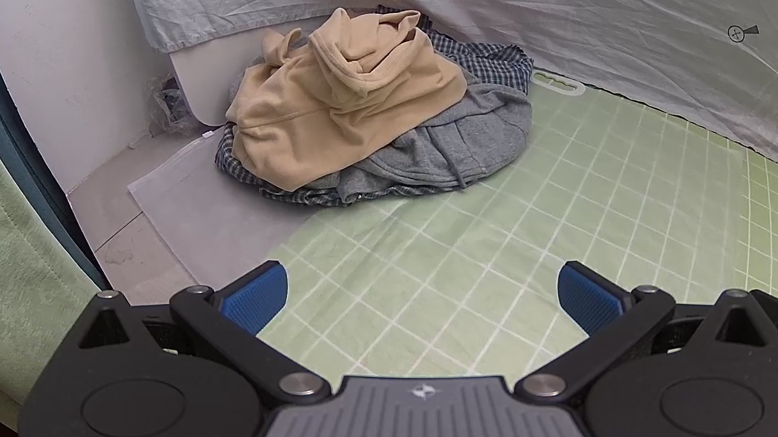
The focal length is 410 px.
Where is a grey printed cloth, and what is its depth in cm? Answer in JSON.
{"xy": [479, 135], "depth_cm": 45.8}
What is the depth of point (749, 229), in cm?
37.9
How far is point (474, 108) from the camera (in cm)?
47.4
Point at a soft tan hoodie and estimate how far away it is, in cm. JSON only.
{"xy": [311, 111], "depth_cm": 38.9}
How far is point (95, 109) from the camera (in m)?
0.428
